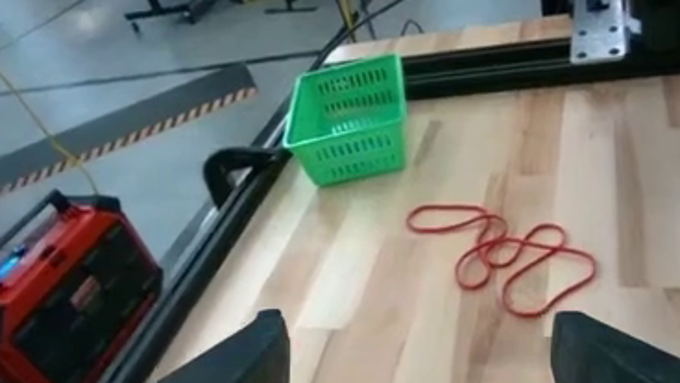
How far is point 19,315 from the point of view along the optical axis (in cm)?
146.1

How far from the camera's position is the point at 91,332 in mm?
1634

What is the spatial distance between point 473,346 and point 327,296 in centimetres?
12.3

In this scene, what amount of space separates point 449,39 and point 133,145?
8.099ft

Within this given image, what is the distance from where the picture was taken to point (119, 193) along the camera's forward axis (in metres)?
2.573

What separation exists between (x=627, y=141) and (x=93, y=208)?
1519 mm

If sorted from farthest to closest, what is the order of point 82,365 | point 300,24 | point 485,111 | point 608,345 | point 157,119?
point 300,24 → point 157,119 → point 82,365 → point 485,111 → point 608,345

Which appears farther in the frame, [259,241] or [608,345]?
[259,241]

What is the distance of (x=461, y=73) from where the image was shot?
643 millimetres

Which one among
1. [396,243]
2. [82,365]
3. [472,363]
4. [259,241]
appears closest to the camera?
[472,363]

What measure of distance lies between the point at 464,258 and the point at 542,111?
0.207 meters

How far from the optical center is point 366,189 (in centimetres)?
54.8

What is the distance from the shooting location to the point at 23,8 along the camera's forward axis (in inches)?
226.69

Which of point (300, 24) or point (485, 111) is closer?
point (485, 111)

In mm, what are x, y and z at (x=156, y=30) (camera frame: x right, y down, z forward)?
(-1306, -1141, 4418)

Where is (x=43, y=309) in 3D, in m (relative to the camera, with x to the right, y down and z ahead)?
(-0.741, 0.298, 1.514)

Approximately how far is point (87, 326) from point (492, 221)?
57.09 inches

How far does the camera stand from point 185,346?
0.448 m

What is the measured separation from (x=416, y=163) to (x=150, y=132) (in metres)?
2.665

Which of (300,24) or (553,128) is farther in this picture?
(300,24)

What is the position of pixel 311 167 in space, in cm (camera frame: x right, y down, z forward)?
(-2.5, -2.1, 55.3)

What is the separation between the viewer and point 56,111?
11.907 feet

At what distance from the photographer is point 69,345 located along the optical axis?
5.159 ft
